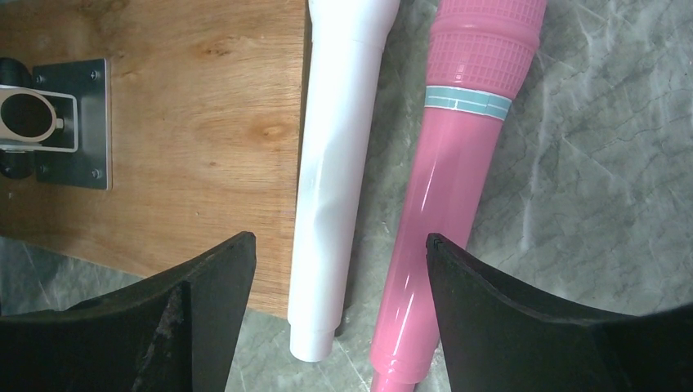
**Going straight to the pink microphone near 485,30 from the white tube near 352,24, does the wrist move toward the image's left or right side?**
Right.

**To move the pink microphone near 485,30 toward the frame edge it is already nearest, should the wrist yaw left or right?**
Left.

